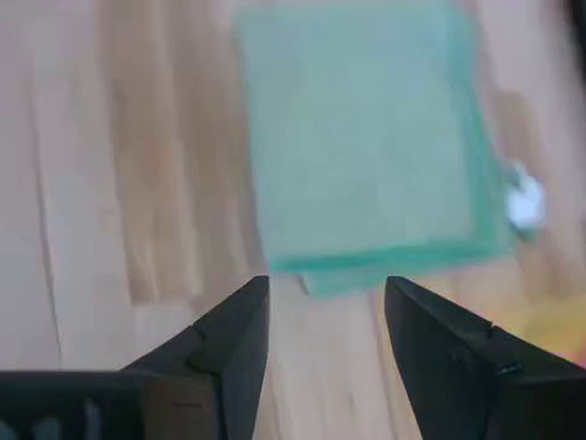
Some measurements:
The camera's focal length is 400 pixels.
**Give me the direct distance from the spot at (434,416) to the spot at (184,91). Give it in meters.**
0.257 meters

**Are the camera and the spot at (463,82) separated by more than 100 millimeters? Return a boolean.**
true

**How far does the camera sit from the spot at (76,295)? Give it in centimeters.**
24.2 centimeters

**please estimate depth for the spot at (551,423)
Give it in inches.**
1.9 inches

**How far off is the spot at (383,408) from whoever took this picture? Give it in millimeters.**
272 millimeters

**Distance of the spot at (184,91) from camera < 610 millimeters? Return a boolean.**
true

